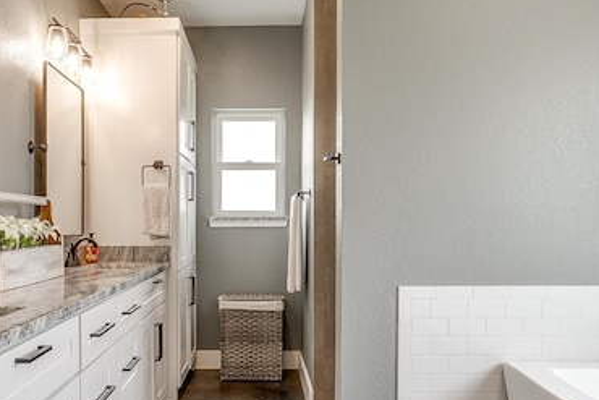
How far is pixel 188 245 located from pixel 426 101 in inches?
78.6

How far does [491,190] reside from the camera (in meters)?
2.05

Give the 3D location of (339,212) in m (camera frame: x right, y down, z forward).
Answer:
(0.15, 0.05, 2.06)

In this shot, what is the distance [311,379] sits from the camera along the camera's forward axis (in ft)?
9.85

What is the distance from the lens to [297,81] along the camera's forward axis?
13.1ft

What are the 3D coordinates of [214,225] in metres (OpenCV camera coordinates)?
(-0.67, 0.20, 3.88)

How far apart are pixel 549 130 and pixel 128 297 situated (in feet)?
6.02

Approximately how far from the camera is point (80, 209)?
2.89 meters

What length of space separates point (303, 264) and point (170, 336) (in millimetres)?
1004

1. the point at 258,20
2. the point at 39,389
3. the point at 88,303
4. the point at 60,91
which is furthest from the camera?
the point at 258,20

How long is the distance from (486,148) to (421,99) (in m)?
0.32

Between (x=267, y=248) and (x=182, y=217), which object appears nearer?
(x=182, y=217)

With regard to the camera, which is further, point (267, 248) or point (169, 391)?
point (267, 248)

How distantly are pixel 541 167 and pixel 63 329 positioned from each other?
182 cm

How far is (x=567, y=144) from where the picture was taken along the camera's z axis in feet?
6.84

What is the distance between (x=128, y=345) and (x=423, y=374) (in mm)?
1219

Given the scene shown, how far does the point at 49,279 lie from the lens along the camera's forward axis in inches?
82.5

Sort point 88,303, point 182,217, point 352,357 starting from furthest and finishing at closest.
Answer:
1. point 182,217
2. point 352,357
3. point 88,303

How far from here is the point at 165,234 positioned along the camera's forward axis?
9.72ft

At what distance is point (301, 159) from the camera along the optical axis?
392 cm

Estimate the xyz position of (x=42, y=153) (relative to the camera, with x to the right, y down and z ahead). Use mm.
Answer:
(-1321, -241, 2503)

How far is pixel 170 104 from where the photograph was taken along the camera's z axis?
3.06m

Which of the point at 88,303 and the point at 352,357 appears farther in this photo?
the point at 352,357
